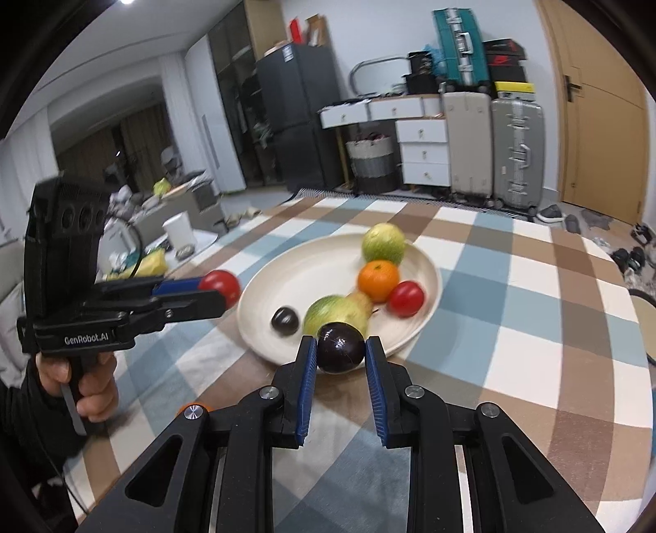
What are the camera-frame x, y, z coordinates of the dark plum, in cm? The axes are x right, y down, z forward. 0.0, 3.1, 11.6
